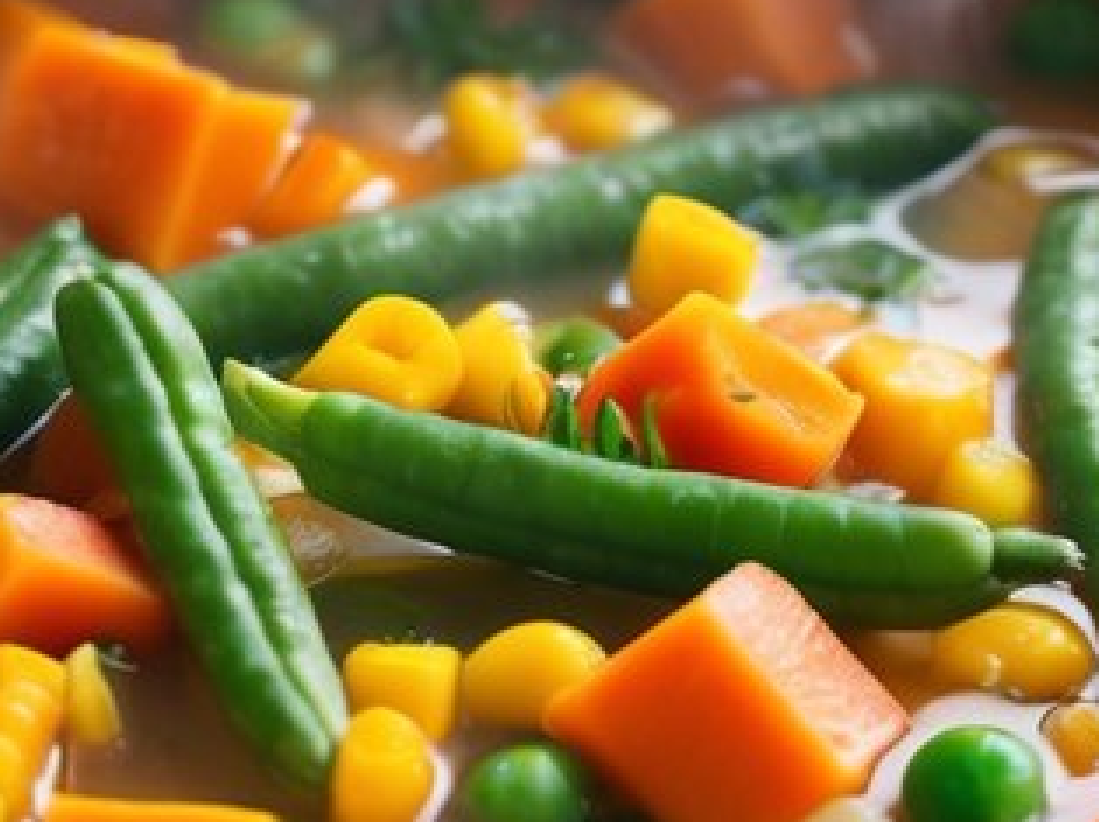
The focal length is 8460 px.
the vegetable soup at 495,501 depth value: 834 mm
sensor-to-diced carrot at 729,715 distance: 805 mm
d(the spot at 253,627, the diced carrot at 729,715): 49 mm
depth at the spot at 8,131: 925 mm
